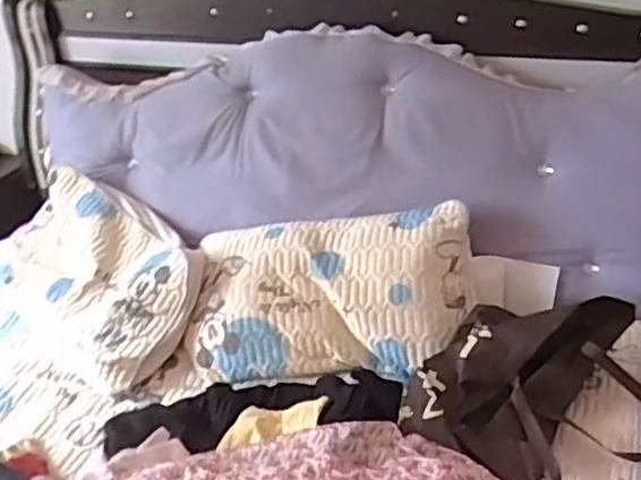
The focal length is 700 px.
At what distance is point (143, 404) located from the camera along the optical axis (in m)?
1.447

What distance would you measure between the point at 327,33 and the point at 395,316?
737 millimetres

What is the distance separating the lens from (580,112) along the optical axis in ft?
4.551

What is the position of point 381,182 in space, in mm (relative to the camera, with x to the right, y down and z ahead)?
(133, -125, 1518)

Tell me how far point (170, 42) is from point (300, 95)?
49.4cm

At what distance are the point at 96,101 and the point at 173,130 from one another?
0.234 metres

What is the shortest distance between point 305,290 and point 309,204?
262 millimetres

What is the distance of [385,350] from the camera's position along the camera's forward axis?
1.369m

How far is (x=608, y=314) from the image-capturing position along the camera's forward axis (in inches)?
48.63

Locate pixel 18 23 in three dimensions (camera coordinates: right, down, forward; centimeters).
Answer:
(-86.9, -62.9, 211.8)

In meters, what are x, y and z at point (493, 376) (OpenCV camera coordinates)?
(0.310, 0.245, 1.231)

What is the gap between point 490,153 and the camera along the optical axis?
142.4 cm

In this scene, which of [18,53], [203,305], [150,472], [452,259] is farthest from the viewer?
[18,53]

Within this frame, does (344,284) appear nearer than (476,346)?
No

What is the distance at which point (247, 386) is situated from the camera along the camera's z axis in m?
1.426

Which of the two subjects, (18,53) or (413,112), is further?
(18,53)

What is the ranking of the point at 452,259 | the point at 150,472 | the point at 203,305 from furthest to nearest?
the point at 203,305 → the point at 452,259 → the point at 150,472

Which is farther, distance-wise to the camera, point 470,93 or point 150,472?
point 470,93

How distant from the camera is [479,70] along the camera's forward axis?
1.503 meters

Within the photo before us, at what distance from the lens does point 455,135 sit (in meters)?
1.446

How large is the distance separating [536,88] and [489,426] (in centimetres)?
70.2

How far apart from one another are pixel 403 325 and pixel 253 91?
709 millimetres

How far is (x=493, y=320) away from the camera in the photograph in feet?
4.166
